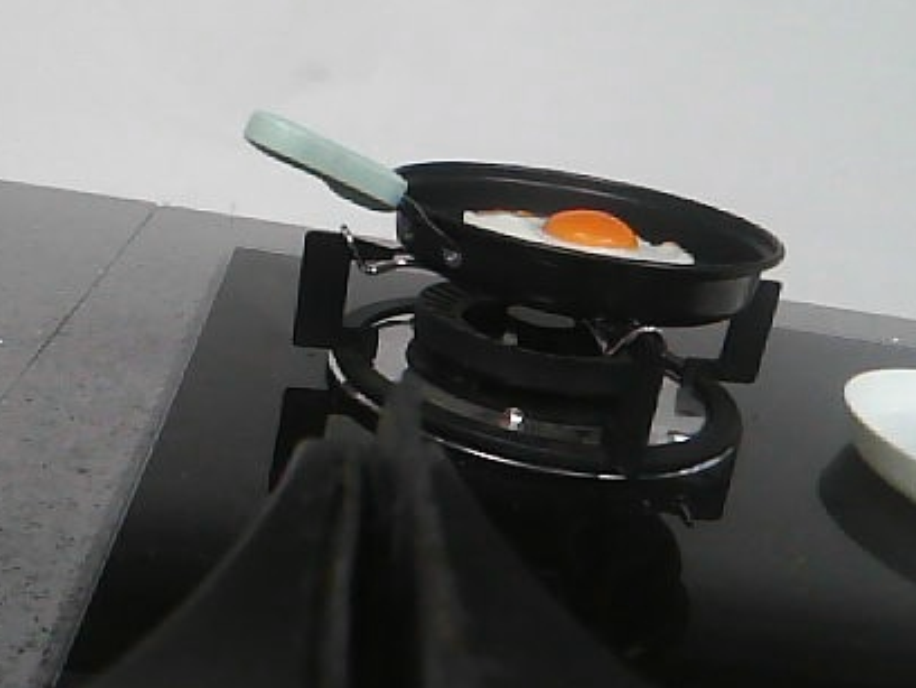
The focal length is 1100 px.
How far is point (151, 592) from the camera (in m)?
0.30
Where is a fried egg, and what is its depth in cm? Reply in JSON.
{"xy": [574, 229], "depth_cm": 47.3}
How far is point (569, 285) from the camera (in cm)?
38.8
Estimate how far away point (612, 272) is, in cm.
38.3
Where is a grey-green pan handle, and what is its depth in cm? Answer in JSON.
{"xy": [366, 182], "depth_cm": 38.0}
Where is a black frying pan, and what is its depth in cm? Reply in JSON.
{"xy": [545, 274], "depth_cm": 38.9}
